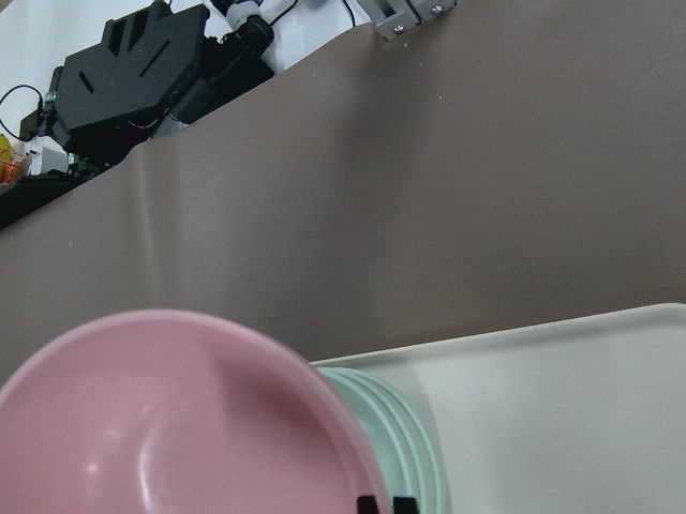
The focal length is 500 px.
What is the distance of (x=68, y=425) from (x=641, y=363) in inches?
11.51

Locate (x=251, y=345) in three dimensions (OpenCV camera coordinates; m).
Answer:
(-0.038, 0.036, 0.201)

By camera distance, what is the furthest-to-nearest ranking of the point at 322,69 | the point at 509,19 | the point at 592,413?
the point at 322,69, the point at 509,19, the point at 592,413

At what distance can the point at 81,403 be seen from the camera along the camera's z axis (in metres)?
0.198

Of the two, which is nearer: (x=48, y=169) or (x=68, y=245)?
(x=68, y=245)

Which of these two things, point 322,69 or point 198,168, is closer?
point 322,69

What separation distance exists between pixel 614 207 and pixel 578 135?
0.054 m

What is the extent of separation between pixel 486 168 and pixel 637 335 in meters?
0.146

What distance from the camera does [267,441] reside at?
20.3 cm

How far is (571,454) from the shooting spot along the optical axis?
0.293m

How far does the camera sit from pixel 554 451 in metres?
0.298

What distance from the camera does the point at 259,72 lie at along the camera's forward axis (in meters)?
0.586

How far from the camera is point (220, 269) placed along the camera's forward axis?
0.479 m

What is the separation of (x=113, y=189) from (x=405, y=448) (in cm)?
49.4

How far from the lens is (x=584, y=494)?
0.939 feet

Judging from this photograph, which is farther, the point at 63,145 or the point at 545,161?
the point at 63,145

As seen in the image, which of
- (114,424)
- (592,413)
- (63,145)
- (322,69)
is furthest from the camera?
(63,145)

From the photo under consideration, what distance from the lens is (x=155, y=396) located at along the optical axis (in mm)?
206

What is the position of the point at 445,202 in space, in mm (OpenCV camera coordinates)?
(75, -39, 367)

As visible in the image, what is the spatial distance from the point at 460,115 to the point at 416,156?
4.4cm

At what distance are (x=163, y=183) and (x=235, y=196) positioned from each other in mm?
115

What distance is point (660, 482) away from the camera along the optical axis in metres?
0.268

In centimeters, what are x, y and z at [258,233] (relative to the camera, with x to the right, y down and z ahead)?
(-8.0, -2.0, 46.1)
